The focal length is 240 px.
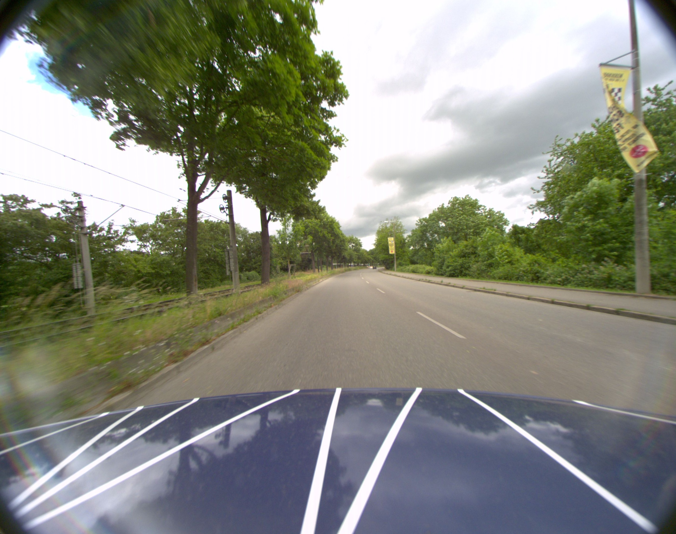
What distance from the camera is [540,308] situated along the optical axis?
27.1ft

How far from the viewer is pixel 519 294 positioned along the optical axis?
1076 cm

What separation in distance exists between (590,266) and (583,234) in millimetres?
1688

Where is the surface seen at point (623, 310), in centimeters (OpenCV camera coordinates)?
(822, 119, 687)

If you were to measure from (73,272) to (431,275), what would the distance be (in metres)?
31.6

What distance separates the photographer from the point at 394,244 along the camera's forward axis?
175 ft

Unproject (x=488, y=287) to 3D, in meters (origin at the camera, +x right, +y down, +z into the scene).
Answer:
(8.70, 1.07, 13.80)

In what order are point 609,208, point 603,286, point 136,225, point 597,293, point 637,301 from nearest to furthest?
1. point 637,301
2. point 597,293
3. point 603,286
4. point 609,208
5. point 136,225

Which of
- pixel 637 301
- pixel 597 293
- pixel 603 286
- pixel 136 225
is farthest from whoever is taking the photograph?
pixel 136 225

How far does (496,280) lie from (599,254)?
18.2ft

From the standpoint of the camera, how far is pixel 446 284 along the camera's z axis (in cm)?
1750

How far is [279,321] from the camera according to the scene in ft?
25.3

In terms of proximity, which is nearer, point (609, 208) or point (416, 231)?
point (609, 208)

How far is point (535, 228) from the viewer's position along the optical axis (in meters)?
25.7

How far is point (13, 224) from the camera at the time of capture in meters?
13.1

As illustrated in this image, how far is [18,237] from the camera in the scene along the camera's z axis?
1353cm

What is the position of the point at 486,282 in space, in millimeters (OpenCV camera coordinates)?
(10133, 882, 16349)

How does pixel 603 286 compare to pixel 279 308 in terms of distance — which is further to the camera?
pixel 603 286

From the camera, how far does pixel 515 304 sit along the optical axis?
9.25 meters

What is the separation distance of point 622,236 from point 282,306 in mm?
16236

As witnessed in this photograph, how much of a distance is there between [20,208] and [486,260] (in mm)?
33078

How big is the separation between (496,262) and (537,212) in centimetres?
830

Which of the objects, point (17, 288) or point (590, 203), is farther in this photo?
point (17, 288)
